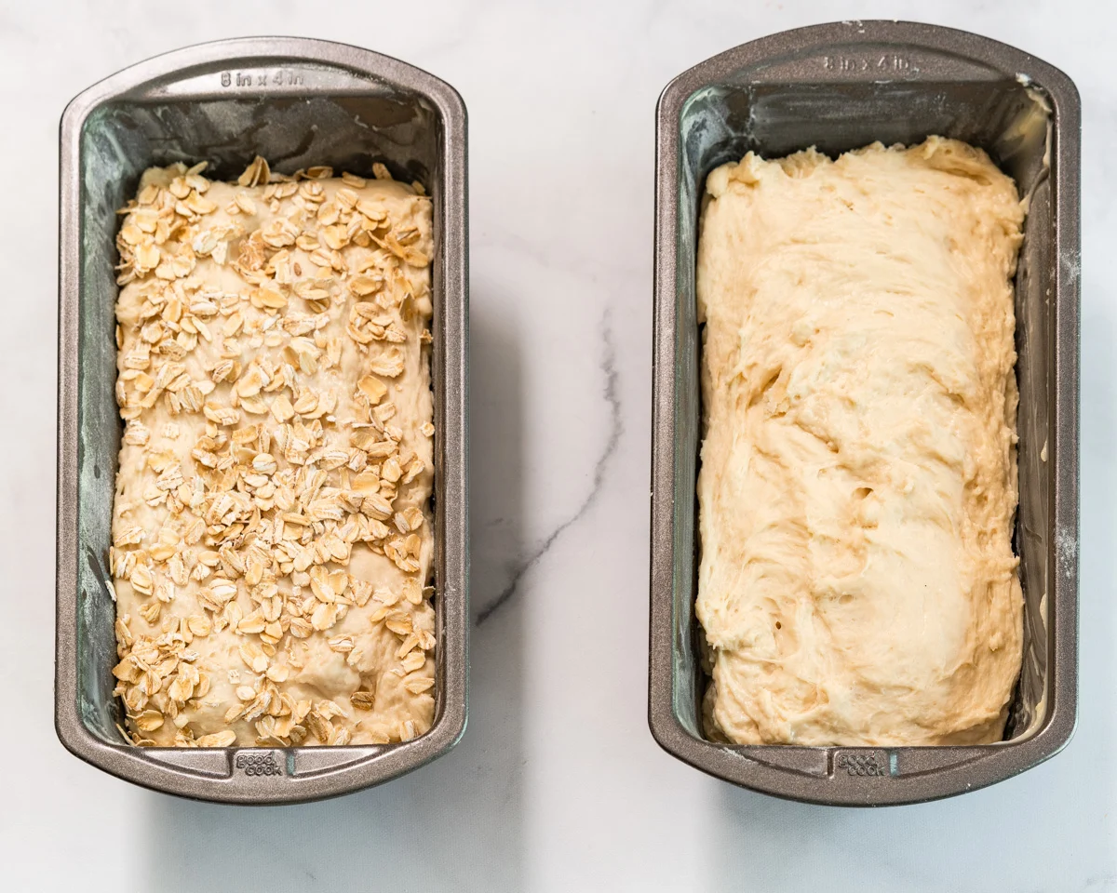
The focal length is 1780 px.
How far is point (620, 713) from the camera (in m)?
0.610
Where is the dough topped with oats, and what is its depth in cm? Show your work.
Position in the image: (275, 462)
Opposite edges: (266, 163), (275, 743)
Apparent size = sqrt((275 - 266)^2 + (743 - 163)^2) = 580 px
Actual size ≈ 18.4 cm
Distance from the camera = focal length * actual size / apparent size = 1780 * 18.4 / 580 = 56.5 cm
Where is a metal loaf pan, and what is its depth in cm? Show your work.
Position in the image: (844, 116)
Opposite edges: (872, 803), (878, 21)
Apparent size = sqrt((878 - 872)^2 + (803 - 21)^2) = 782 px
Actual size ≈ 23.9 cm
Distance from the camera = focal length * actual size / apparent size = 1780 * 23.9 / 782 = 54.4 cm
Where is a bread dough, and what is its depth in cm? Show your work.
Position in the image: (858, 446)
Opposite edges: (858, 740), (867, 146)
Apparent size = sqrt((867 - 858)^2 + (740 - 146)^2) = 594 px
Actual size ≈ 18.3 cm
Distance from the camera = focal length * actual size / apparent size = 1780 * 18.3 / 594 = 54.8 cm
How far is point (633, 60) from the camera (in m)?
0.626
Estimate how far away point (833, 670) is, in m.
0.539
